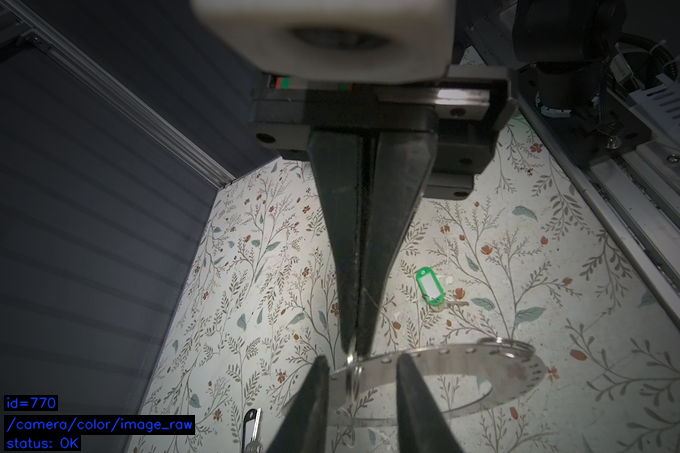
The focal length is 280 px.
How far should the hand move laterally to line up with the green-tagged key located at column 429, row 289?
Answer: Roughly 3.3 inches to the right.
